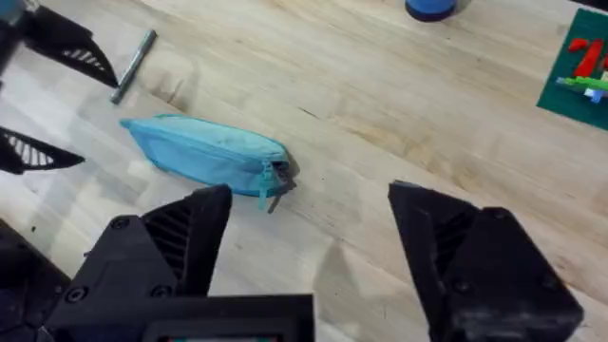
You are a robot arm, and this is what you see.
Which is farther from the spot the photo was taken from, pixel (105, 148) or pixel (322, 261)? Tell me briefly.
Looks like pixel (105, 148).

